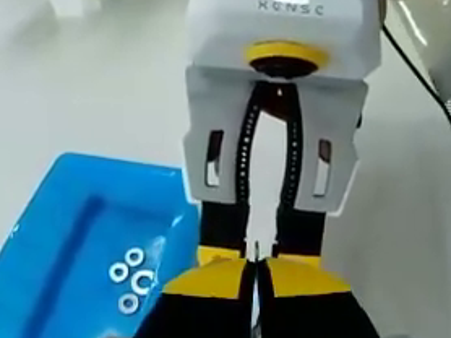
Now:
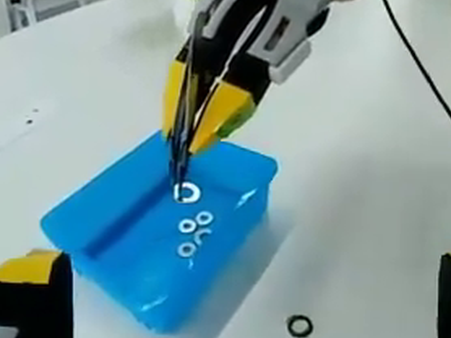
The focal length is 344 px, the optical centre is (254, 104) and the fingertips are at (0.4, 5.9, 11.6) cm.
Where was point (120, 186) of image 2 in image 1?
[39, 239]
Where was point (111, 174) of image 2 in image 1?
[24, 227]
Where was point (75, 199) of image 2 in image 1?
out of view
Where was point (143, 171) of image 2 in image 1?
[57, 213]
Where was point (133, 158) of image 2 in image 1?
[42, 198]
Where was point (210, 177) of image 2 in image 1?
[126, 202]
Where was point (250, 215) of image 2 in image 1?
[185, 245]
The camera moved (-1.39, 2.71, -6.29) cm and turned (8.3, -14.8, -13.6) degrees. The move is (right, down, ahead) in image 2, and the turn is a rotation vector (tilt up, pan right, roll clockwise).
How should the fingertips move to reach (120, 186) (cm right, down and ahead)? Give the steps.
Match in image 1: (39, 239)
Lens distortion: too large to triangulate
Depth by eye ≈ 28.1 cm
Right of the camera ≈ -11.7 cm
Down from the camera ≈ 7.2 cm
From the fingertips = (right, down, depth) − fingertips = (-11.7, 7.2, 28.1) − (0.4, 5.9, 11.6) = (-12.1, 1.3, 16.5) cm
Would closing now pinch that exact spot? no
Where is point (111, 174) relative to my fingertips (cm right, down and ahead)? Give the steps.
Match in image 1: (24, 227)
Lens distortion: too large to triangulate
Depth by eye ≈ 27.1 cm
Right of the camera ≈ -12.2 cm
Down from the camera ≈ 6.0 cm
From the fingertips = (right, down, depth) − fingertips = (-12.2, 6.0, 27.1) − (0.4, 5.9, 11.6) = (-12.6, 0.1, 15.5) cm
Would closing now pinch that exact spot? no
